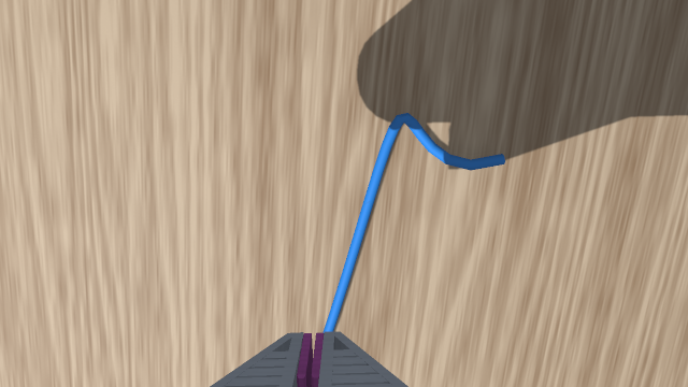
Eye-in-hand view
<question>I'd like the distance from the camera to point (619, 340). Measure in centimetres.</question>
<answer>About 21 centimetres.</answer>
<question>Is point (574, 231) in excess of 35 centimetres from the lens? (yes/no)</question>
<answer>No.</answer>
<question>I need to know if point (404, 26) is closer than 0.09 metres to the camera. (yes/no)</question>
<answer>No.</answer>
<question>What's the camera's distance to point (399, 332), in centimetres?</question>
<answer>About 22 centimetres.</answer>
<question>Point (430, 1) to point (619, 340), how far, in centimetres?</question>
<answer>About 17 centimetres.</answer>
